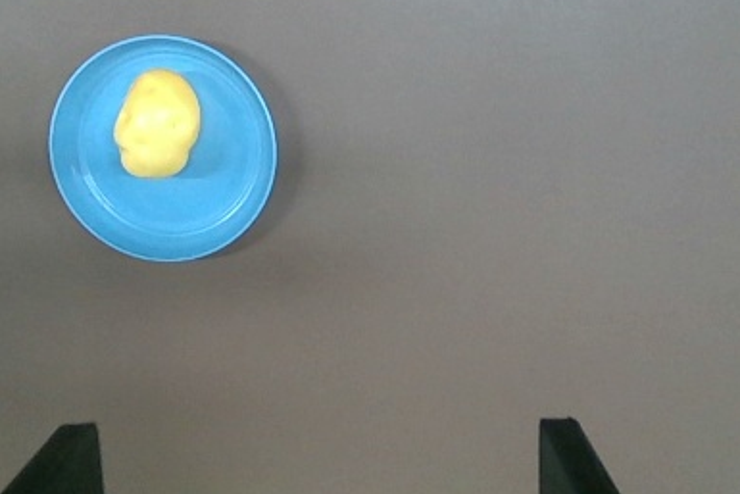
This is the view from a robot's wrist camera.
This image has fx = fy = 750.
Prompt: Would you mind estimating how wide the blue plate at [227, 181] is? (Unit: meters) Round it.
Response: 0.20

